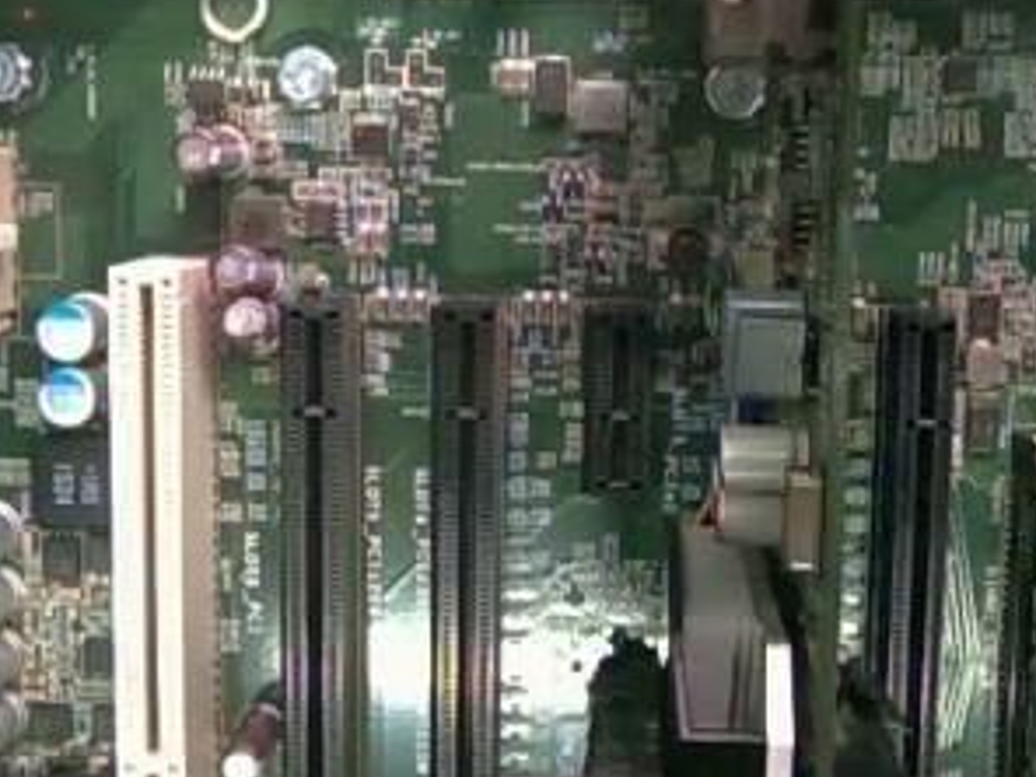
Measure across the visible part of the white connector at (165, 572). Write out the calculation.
Physical size ≈ 1.3 cm
Endpoints: (114, 574), (215, 572)
Size in the image = √((215 - 114)² + (574 - 572)²) = 101 px
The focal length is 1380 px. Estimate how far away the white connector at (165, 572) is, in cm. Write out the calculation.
Depth = focal length · physical size / size in the image = 1380 · 1.3 / 101 = 17.8 cm
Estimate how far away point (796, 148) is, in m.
0.171
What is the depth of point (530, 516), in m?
0.194
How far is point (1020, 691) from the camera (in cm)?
19.3
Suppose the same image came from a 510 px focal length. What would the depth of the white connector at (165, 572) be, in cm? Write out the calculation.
Depth = focal length · physical size / size in the image = 510 · 1.3 / 101 = 6.6 cm
